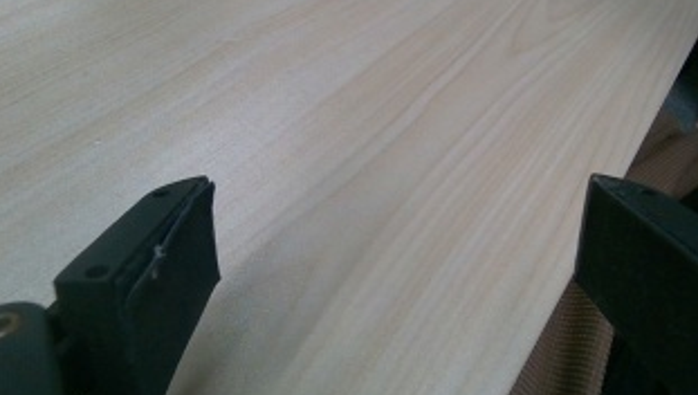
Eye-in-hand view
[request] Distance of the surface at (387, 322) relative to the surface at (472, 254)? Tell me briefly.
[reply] Measured in 3D, the distance from the surface at (472, 254) to the surface at (387, 322) is 4.1 cm.
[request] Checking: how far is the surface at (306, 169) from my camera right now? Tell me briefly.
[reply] The surface at (306, 169) is at a depth of 16.0 cm.
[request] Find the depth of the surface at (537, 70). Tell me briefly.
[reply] The surface at (537, 70) sits 22.0 cm from the camera.
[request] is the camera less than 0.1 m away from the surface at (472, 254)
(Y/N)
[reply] N
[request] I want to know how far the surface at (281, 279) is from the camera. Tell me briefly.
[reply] From the lens, the surface at (281, 279) is about 14.3 cm away.
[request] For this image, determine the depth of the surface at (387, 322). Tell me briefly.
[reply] The distance between the lens and the surface at (387, 322) is 14.7 cm.
